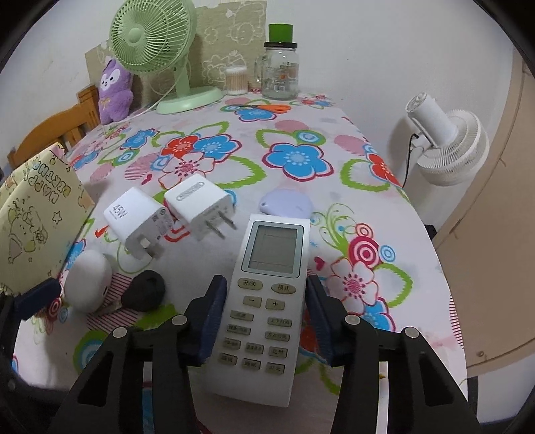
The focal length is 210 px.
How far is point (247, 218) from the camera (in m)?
0.170
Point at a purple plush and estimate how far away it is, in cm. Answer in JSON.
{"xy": [114, 92], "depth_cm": 35.3}
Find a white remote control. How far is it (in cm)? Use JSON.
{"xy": [268, 294], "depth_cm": 10.9}
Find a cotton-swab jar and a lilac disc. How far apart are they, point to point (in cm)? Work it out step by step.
Cotton-swab jar: at (236, 80), depth ≈ 40.3 cm
Lilac disc: at (286, 204), depth ≈ 17.1 cm
Gap in the image plane ≈ 35.1 cm
Depth gap = 40.3 − 17.1 = 23.2 cm
Total distance = √(gap in the image plane² + depth gap²) = √(35.1² + 23.2²) = 42.1 cm
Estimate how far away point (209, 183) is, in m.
0.163
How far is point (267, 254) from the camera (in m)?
0.125
